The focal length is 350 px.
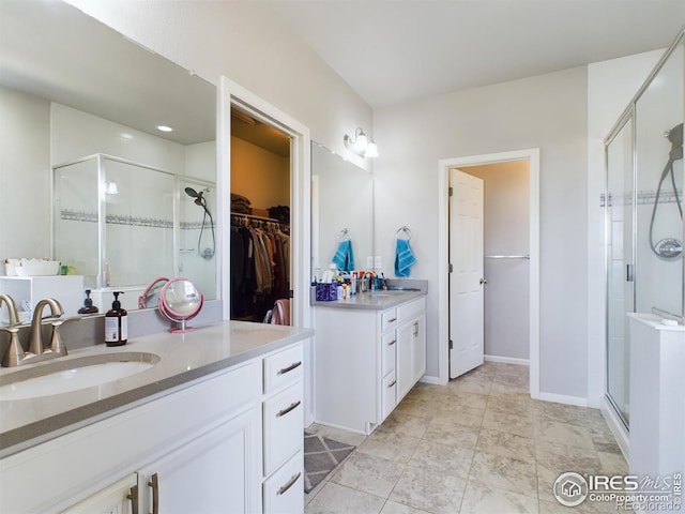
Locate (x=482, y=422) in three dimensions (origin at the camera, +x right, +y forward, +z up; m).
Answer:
(0.99, 2.46, -1.17)

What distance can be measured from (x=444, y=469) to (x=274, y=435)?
1.16m

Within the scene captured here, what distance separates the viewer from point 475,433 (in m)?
2.31

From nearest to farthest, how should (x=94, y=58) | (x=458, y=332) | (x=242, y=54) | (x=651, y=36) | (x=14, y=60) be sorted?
(x=14, y=60) → (x=94, y=58) → (x=242, y=54) → (x=651, y=36) → (x=458, y=332)

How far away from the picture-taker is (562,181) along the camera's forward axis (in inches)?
111

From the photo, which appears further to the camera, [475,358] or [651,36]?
[475,358]

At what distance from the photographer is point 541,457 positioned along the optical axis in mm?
2027

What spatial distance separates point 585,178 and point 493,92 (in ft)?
3.50

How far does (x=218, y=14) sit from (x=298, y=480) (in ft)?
7.09

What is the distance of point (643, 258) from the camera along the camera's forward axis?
2072 millimetres

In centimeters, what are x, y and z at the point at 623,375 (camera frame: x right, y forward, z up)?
(185, 229, -78)

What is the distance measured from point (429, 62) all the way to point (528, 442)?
2.78 m

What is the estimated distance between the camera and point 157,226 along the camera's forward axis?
1492 millimetres

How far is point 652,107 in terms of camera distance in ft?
6.31

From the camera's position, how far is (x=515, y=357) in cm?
386

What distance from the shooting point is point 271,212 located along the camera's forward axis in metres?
3.90

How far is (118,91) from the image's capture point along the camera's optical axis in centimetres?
134

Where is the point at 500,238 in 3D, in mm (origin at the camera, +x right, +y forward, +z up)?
(1794, 3953, 213)

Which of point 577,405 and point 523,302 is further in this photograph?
point 523,302

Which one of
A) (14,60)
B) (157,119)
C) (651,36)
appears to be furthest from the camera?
(651,36)

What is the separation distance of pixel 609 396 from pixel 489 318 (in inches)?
58.0

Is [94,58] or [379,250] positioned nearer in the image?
[94,58]

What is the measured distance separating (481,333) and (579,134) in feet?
6.78
